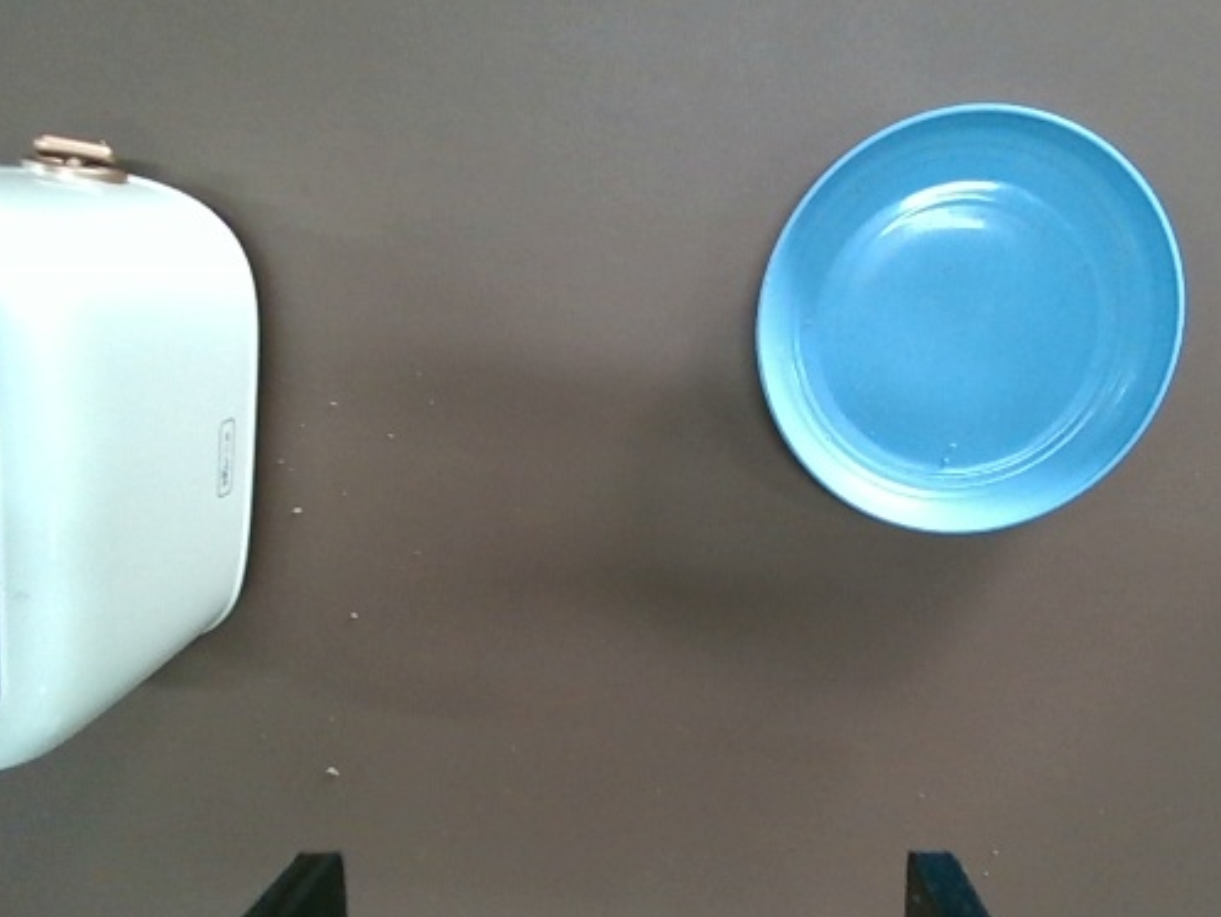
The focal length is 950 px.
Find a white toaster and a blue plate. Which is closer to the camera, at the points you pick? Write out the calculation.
White toaster: at (74, 300), depth: about 32.7 cm
Blue plate: at (972, 300), depth: about 45.6 cm
Depths: 32.7 < 45.6
Closer: white toaster
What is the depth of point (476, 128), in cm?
44.1
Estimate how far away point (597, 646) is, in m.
0.520
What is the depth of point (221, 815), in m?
0.558
